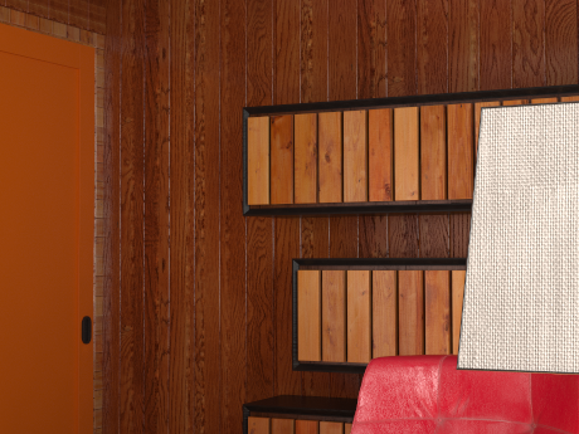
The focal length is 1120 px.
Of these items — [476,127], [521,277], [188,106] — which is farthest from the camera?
[188,106]

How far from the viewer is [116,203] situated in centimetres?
462

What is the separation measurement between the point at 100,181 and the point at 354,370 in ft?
4.85

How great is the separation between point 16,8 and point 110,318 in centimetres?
129

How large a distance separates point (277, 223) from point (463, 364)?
3.13 m

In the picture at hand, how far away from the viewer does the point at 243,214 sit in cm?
399

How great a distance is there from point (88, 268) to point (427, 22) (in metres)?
1.69

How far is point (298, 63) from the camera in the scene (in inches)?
167

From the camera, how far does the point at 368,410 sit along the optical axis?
275 centimetres

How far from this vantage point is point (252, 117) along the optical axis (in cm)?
396

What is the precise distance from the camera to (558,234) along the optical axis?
1.11m

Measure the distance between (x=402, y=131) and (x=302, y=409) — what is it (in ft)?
3.33

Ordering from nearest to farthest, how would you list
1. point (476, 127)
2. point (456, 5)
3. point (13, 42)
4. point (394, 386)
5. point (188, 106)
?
point (394, 386) < point (476, 127) < point (456, 5) < point (13, 42) < point (188, 106)

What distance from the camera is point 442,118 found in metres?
3.62

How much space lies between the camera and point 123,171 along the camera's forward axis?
4.61 metres

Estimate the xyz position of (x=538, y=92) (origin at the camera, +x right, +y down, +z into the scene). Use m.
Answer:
(0.79, -0.40, 3.50)

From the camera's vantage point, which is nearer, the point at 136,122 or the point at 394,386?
the point at 394,386

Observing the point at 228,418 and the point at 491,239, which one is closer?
the point at 491,239

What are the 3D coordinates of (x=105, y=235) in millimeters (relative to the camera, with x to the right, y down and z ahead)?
(-755, 77, 4645)

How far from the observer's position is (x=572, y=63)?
147 inches

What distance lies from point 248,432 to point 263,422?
71 millimetres

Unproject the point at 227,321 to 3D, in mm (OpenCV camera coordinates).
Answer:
(-240, 405, 4358)

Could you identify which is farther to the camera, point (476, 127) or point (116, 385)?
point (116, 385)
